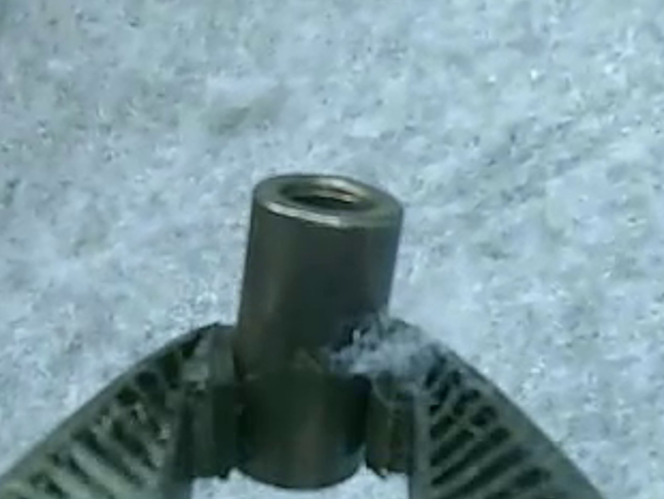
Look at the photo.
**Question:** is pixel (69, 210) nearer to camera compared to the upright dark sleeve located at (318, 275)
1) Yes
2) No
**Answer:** 2

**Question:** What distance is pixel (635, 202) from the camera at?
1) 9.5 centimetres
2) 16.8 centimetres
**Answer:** 2

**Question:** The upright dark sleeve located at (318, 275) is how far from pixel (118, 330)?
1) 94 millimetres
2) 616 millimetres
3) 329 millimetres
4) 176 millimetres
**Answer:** 1

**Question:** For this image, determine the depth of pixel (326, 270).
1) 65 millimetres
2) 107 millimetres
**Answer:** 2

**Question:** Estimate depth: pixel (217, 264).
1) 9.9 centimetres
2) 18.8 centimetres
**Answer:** 2

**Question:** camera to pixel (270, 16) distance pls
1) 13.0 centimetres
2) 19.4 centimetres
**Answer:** 2

